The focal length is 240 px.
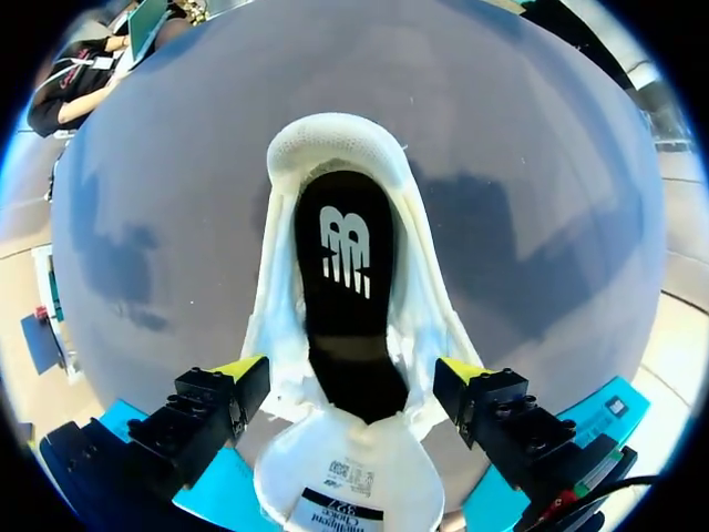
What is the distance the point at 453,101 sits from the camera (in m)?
0.153

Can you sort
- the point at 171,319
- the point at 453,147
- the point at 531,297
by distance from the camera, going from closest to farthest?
the point at 453,147, the point at 531,297, the point at 171,319

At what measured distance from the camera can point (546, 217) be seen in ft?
0.552

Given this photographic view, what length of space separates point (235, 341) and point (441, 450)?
0.952 feet

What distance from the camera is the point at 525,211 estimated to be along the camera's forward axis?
6.65 inches

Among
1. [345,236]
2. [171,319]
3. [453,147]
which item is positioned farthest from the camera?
[171,319]

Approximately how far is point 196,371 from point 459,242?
0.194m

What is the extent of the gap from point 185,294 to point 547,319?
391 millimetres

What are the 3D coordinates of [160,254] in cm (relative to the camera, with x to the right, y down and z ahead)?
(-21.1, -1.8, 19.2)

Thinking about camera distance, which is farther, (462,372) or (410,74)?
(410,74)

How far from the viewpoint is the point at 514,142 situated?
6.16 inches

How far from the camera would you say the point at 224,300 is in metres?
0.198

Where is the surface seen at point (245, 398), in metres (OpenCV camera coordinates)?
(-0.043, 0.052, 0.078)

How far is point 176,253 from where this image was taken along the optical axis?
19.1 centimetres

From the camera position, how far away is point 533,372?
0.660ft

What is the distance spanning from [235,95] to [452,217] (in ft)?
0.764

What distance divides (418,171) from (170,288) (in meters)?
0.272

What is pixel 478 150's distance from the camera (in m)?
0.162

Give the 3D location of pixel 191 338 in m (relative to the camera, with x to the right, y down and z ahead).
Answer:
(-0.181, 0.076, 0.209)

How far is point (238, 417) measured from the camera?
0.225ft

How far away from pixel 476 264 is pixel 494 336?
0.078 meters

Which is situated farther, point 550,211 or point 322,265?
point 550,211

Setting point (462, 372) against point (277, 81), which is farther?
point (277, 81)
